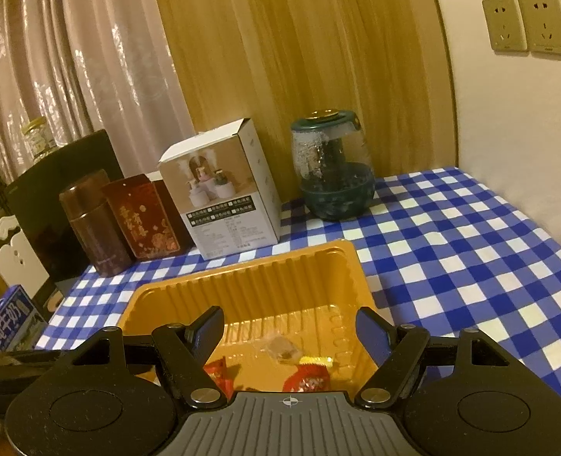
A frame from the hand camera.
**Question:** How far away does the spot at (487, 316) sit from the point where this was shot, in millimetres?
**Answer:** 231 mm

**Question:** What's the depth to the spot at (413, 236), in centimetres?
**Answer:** 38.0 cm

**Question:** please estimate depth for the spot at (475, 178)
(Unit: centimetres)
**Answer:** 48.0 cm

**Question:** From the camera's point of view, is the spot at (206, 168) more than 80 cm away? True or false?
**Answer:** false

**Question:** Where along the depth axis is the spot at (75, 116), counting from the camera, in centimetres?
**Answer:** 118.0 cm

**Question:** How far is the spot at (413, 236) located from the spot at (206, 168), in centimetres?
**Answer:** 30.8 cm

